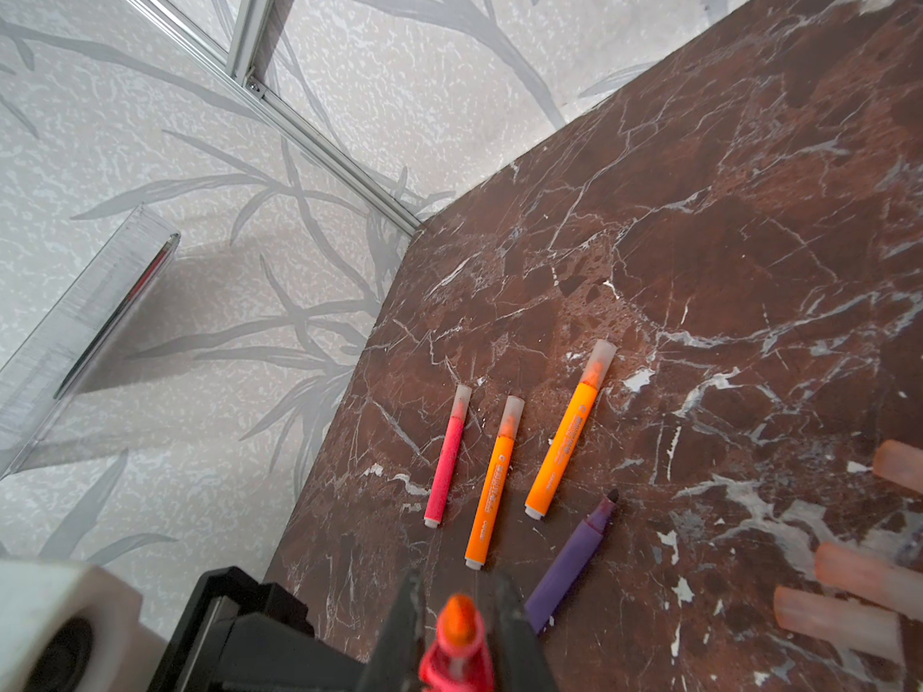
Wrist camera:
Along the tool axis, the capped pink-red pen at pixel (x=447, y=460) sits beyond the tool tip by 24.5 centimetres.
Counting only the direction the gripper points, the purple pen at pixel (x=572, y=557) is ahead of the jaw tips by 10.8 centimetres.
Lining my fingers up with the purple pen at pixel (x=572, y=557) takes a sideways move of 7.7 centimetres right.
